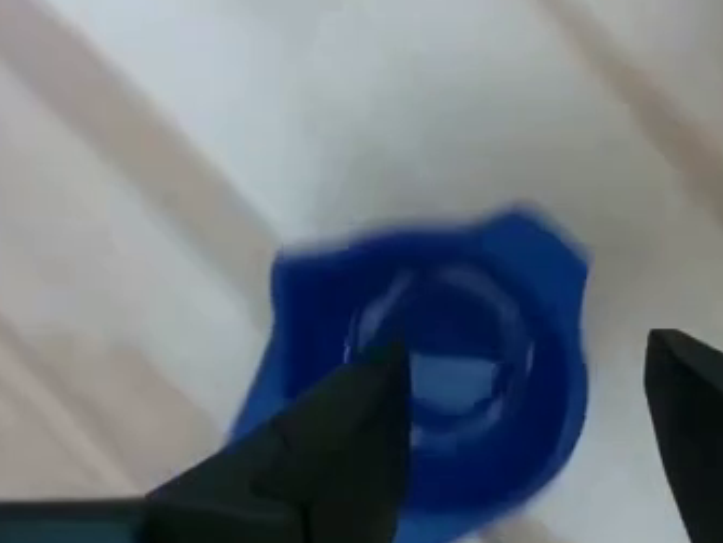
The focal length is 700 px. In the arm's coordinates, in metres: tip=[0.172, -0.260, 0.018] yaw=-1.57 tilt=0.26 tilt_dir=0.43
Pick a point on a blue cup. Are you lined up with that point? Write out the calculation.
Blue cup: at (464, 290)
Going straight down, the gripper lands at: (530, 336)
Error right in the picture: about -0.012 m
Error up in the picture: about 0.008 m
Picture right, in the arm's axes = (cos(yaw), sin(yaw)) = (cos(-1.57), sin(-1.57)) = (0.001, -1.000)
Picture up, in the arm's axes = (-sin(yaw), cos(yaw)) = (1.000, 0.001)
Move = error right * picture right + error up * picture up = -0.012 * (0.001, -1.000) + 0.008 * (1.000, 0.001) = (0.008, 0.012) m
New position = tip + move = (0.172, -0.260) + (0.008, 0.012) = (0.180, -0.248) m
Length of the move = sqrt(0.008^2 + 0.012^2) = 0.014 m
Lined up (within 0.02 m)? 0.014 < 0.02, so yes
